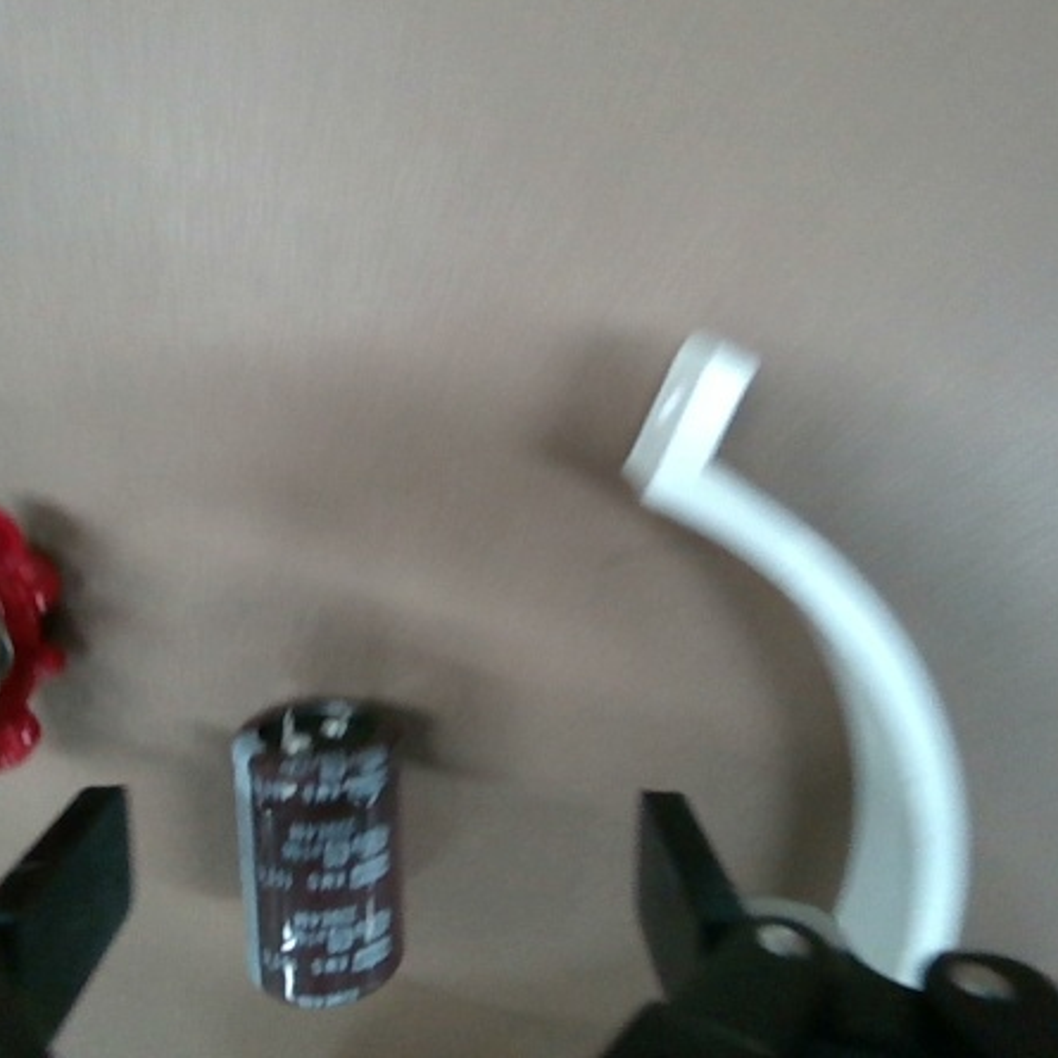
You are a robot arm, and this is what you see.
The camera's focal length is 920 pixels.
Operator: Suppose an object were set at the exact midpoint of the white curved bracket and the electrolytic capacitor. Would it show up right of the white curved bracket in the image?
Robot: No.
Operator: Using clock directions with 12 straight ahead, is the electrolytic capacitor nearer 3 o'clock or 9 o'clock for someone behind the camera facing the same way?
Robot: 9 o'clock.
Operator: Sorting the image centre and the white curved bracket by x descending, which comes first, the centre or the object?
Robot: The object.
